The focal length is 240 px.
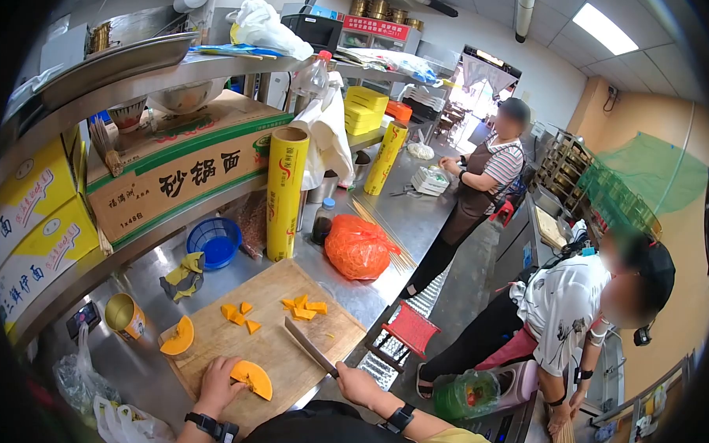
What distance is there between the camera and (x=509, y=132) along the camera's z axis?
3.810 ft

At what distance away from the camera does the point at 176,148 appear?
32.2 centimetres

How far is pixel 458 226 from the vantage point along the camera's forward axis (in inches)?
58.48

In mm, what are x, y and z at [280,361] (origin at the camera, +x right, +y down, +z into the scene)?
(-179, 338, 492)

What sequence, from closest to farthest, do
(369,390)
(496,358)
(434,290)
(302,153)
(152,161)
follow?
(152,161) → (369,390) → (302,153) → (496,358) → (434,290)

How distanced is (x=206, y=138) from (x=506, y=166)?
1.407m

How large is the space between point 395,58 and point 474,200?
0.997m

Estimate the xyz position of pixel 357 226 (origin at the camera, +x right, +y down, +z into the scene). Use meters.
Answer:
(0.012, 0.016, 0.814)

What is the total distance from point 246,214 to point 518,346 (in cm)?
109.3

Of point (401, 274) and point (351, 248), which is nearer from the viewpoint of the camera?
point (351, 248)

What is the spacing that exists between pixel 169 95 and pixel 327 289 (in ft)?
2.251

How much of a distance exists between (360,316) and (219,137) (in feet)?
1.952

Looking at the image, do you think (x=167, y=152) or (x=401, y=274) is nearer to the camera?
(x=167, y=152)

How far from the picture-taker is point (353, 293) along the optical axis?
28.69 inches

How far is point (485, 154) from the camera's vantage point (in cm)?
131.8

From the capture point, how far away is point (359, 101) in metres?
0.952

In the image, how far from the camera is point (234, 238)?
70.1cm

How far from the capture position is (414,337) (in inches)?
47.75

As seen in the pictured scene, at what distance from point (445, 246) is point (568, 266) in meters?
1.059

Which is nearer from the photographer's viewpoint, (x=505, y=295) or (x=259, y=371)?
(x=259, y=371)

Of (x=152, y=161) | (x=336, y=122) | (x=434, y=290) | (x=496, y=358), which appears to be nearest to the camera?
(x=152, y=161)

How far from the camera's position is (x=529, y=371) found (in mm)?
896

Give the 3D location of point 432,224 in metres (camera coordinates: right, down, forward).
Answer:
(0.390, 0.016, 1.171)
